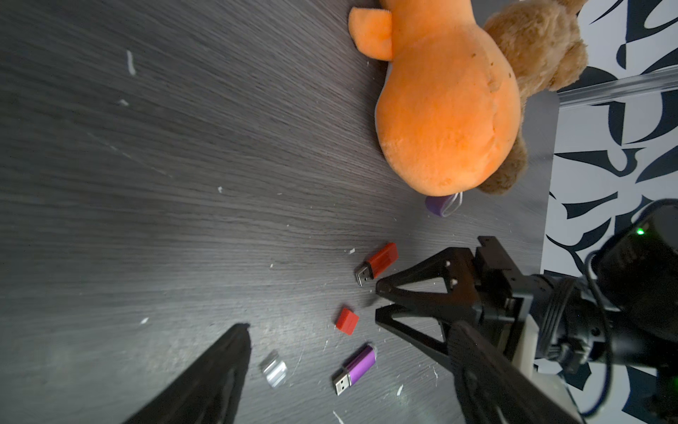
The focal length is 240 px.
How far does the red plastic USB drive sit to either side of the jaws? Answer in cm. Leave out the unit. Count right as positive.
2.9
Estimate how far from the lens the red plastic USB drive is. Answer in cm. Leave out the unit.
21.7
